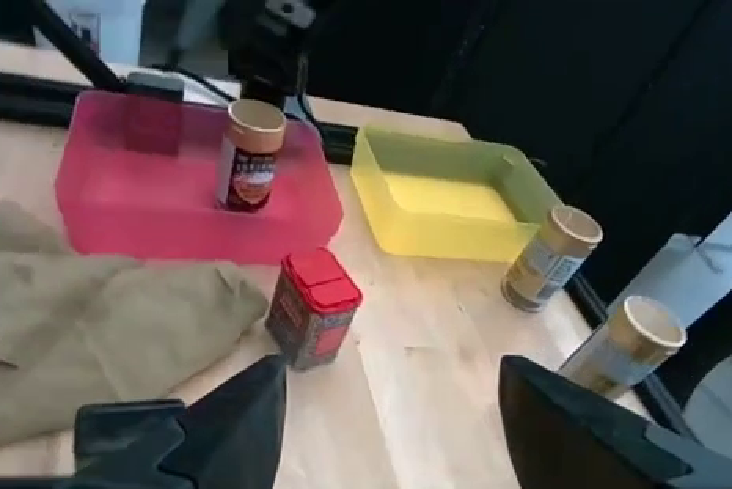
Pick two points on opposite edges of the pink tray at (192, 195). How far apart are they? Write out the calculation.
Physical span ≈ 25.3 cm
Opposite edges: (58, 168), (336, 192)
Span in the image = √((336 − 58)² + (192 − 168)²) = 279 px
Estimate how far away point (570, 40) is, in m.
1.281
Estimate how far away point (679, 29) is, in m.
1.301
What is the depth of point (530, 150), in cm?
151.6
